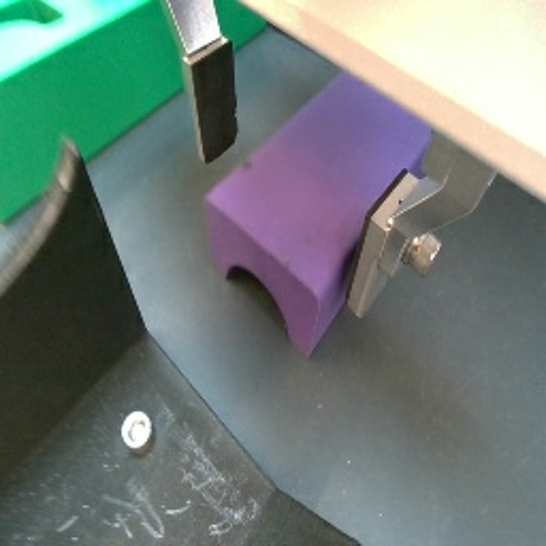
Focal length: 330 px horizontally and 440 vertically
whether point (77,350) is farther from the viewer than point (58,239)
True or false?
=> true
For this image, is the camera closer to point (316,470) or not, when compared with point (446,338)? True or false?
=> true
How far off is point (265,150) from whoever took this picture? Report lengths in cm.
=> Looks like 15.1 centimeters.
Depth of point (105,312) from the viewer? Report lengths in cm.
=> Approximately 11.7 centimeters.
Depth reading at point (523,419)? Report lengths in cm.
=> The depth is 13.3 centimeters.
